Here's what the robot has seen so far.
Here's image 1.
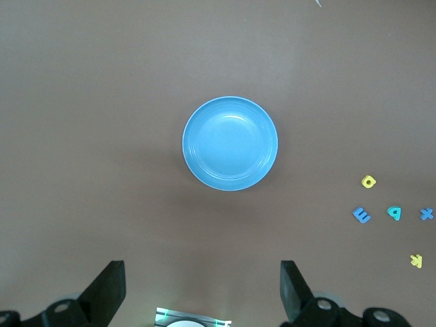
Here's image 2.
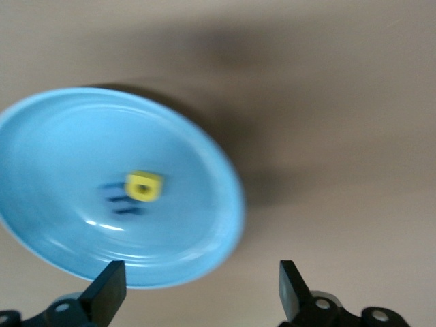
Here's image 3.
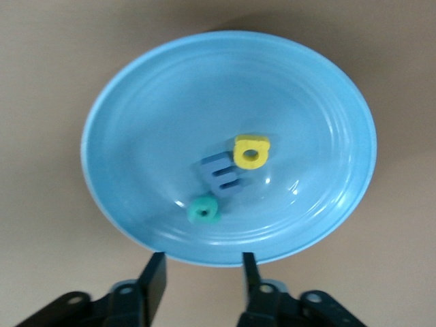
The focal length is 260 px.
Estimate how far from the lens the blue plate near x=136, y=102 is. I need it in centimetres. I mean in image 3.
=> 16.2 cm
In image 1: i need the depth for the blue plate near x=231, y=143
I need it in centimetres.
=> 56.1 cm
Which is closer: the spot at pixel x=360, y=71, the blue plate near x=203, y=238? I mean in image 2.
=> the spot at pixel x=360, y=71
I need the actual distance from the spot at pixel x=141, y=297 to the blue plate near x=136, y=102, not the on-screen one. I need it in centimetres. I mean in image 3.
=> 10.9 cm
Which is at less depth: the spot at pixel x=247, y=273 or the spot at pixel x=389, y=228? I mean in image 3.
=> the spot at pixel x=247, y=273
